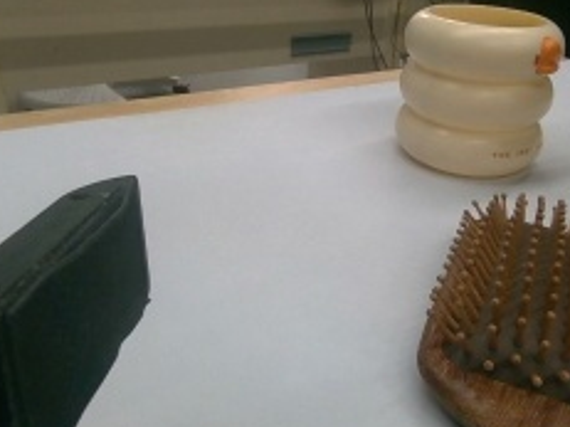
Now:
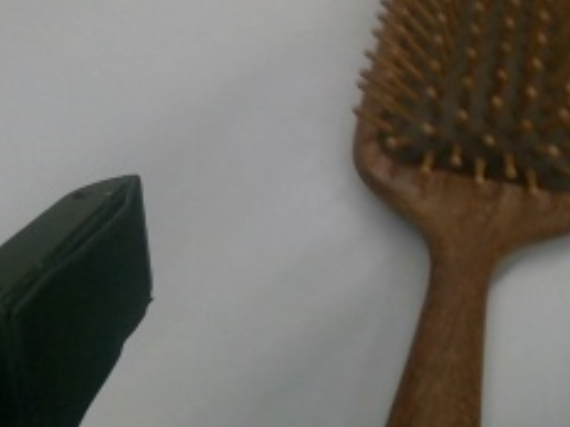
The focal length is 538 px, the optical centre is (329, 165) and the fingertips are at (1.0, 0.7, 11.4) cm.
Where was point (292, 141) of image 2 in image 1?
[357, 350]
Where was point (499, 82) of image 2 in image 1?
[549, 319]
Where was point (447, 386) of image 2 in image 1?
out of view
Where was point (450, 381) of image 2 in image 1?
out of view
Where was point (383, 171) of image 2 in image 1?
[445, 372]
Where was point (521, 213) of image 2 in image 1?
out of view
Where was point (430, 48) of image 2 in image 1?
[491, 288]
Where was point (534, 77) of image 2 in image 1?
out of view
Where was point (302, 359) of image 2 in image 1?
out of view
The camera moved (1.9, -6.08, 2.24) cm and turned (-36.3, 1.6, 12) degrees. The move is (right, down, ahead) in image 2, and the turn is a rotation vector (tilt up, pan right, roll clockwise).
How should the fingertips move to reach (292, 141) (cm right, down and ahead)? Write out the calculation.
Match in image 1: (357, 350)
Lens distortion: small
Without the rotation = (357, 350) rotated by (36.3, -1.6, -12) degrees = (342, -9)
Disparity in y = -9 - 141 = -150 px
Pixels from centre = -9 - 165 = -174 px
Depth = (focal length * move down - pixels from centre * move ahead) / disparity = (538 * (-6.08) - (-174) * 2.24) / (-150) = (-3271.04 - (-389.76)) / (-150) = -2881.28 / (-150) = 19.2 cm
Right of the camera = (x - centre x) * depth / focal length = (292 - 329) * 19.2 / 538 = -1.3 cm
Down from the camera = (y - centre y) * depth / focal length = (141 - 165) * 19.2 / 538 = -0.9 cm
From the fingertips = (right, down, depth) - fingertips = (-1.3, -0.9, 19.2) - (1.0, 0.7, 11.4) = (-2.3, -1.6, 7.8) cm
Between the fingers? no
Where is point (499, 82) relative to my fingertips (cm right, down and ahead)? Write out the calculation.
Match in image 1: (549, 319)
Lens distortion: small
Without the rotation = (549, 319) rotated by (36.3, -1.6, -12) degrees = (533, -83)
Disparity in y = -83 - 82 = -165 px
Pixels from centre = -83 - 165 = -248 px
Depth = (focal length * move down - pixels from centre * move ahead) / disparity = (538 * (-6.08) - (-248) * 2.24) / (-165) = (-3271.04 - (-555.52)) / (-165) = -2715.52 / (-165) = 16.5 cm
Right of the camera = (x - centre x) * depth / focal length = (499 - 329) * 16.5 / 538 = 5.2 cm
Down from the camera = (y - centre y) * depth / focal length = (82 - 165) * 16.5 / 538 = -2.5 cm
From the fingertips = (right, down, depth) - fingertips = (5.2, -2.5, 16.5) - (1.0, 0.7, 11.4) = (4.2, -3.2, 5.1) cm
Between the fingers? no
